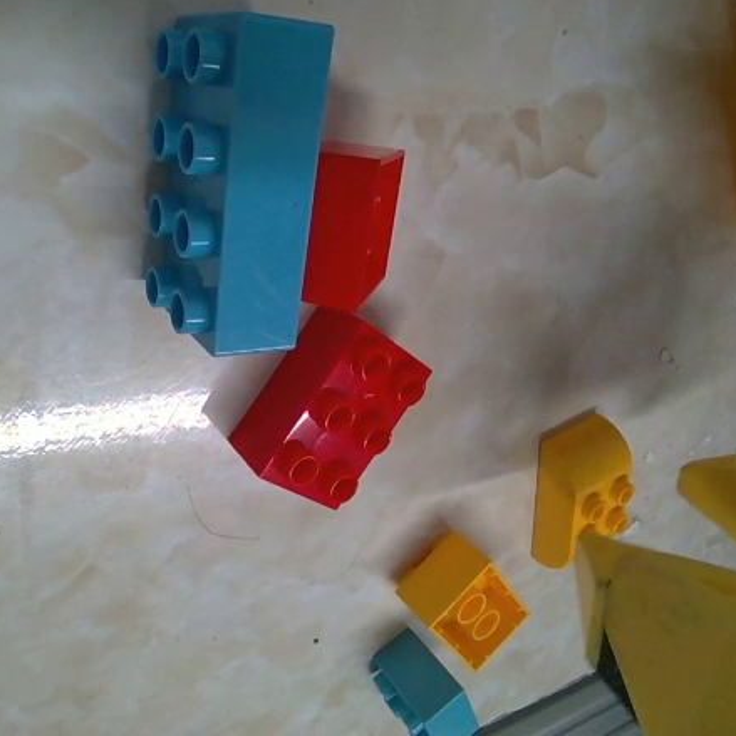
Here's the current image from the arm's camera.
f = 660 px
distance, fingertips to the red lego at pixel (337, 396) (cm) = 7.8
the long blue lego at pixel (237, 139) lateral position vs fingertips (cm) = left by 0.8
